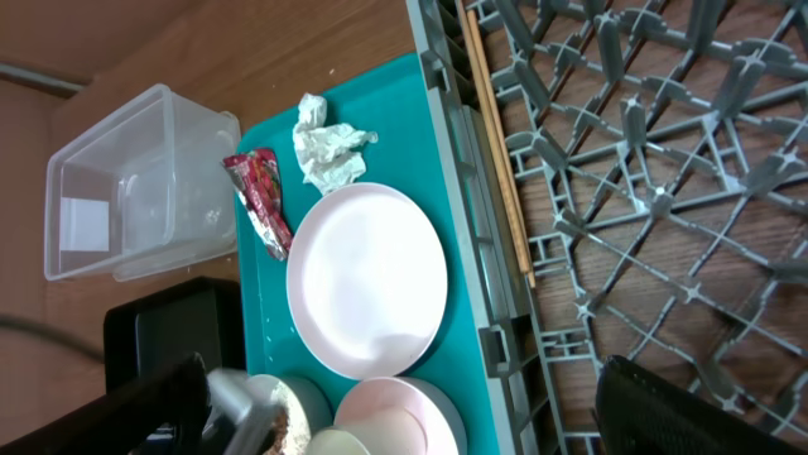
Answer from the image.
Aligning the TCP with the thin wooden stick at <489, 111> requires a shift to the right.
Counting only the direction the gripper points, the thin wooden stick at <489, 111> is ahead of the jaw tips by 260 mm.
